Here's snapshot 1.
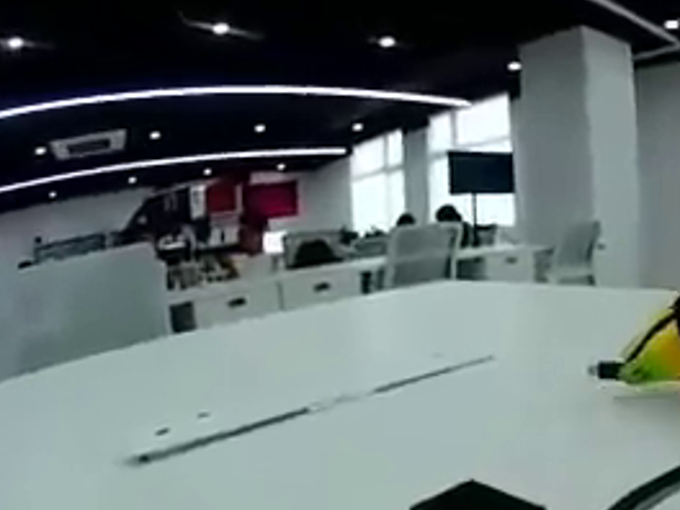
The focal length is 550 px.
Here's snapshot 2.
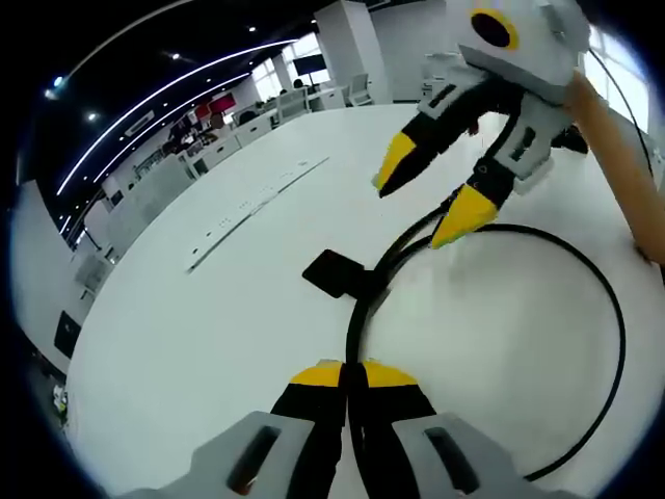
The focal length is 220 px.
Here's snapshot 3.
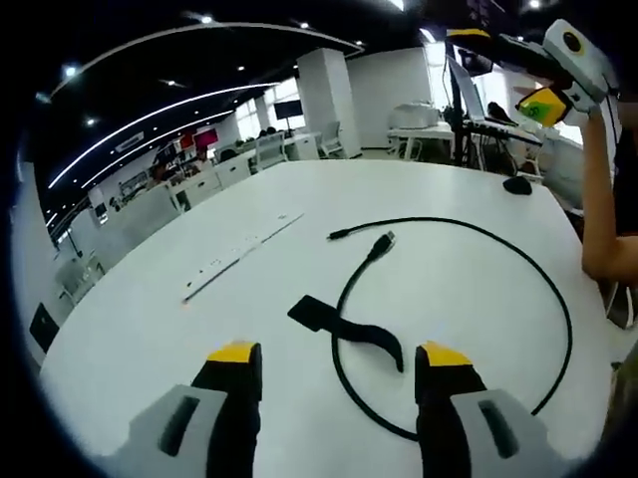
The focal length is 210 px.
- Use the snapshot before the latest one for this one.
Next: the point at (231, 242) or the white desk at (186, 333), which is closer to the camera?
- The white desk at (186, 333).
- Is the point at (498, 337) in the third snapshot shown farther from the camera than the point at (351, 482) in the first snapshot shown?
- No.
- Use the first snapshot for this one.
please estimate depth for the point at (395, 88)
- About 5.54 meters.
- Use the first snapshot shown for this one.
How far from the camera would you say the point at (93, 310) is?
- About 0.92 meters.
